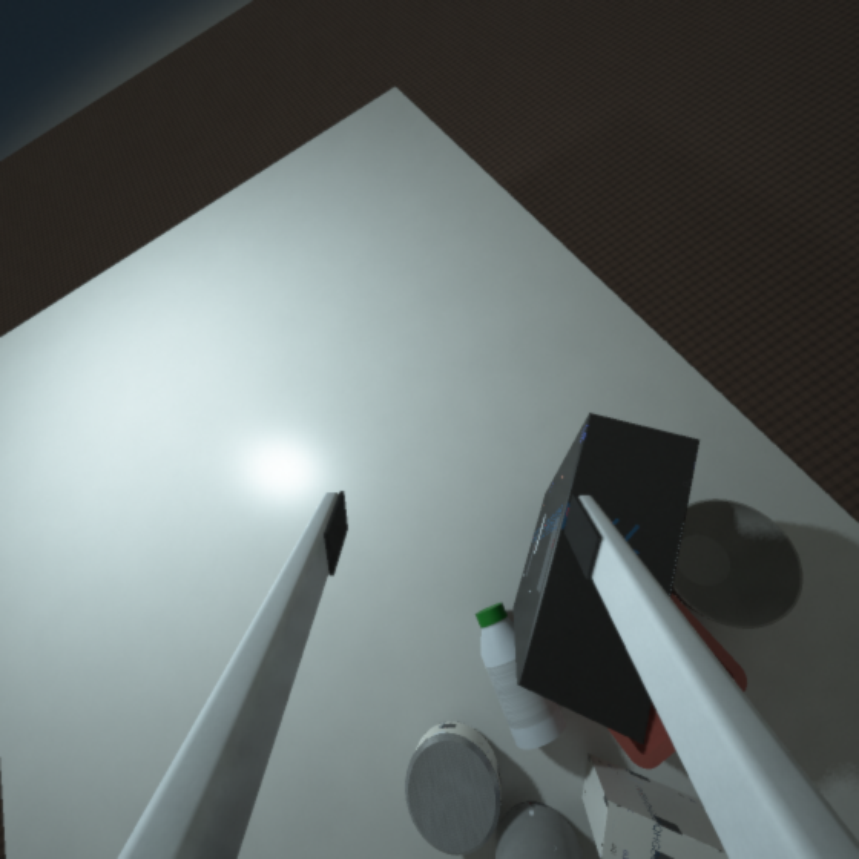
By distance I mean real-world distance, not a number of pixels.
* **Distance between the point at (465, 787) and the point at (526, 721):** 8.1 centimetres
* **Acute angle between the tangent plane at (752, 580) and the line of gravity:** 43 deg
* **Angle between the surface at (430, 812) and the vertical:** 90 deg
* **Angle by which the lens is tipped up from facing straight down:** 22 deg
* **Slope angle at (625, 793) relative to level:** 90 deg
